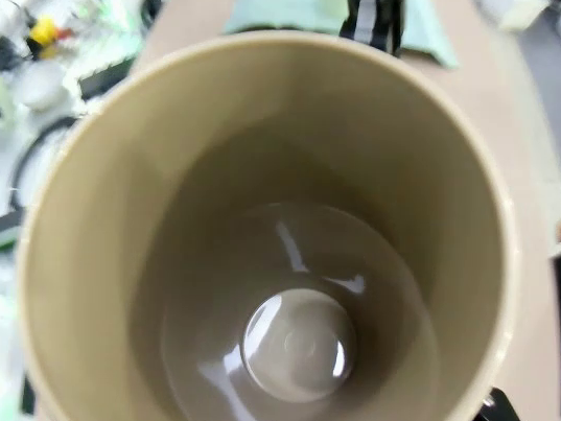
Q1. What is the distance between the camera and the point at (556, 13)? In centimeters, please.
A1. 229.7 cm.

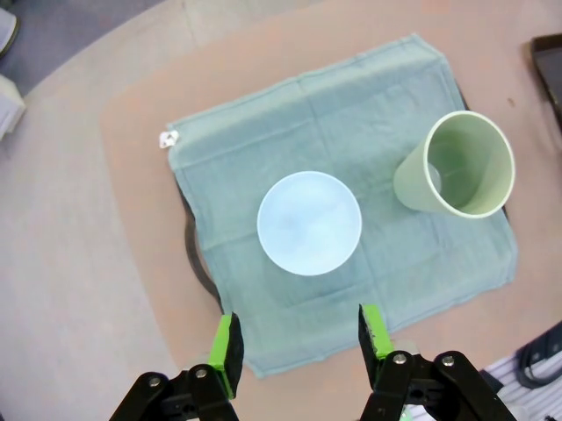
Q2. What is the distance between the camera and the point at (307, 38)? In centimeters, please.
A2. 40.4 cm.

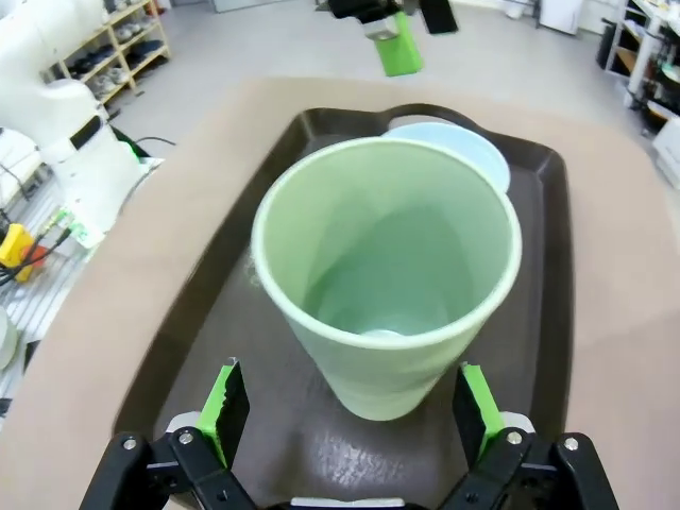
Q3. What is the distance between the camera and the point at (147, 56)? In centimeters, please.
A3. 246.9 cm.

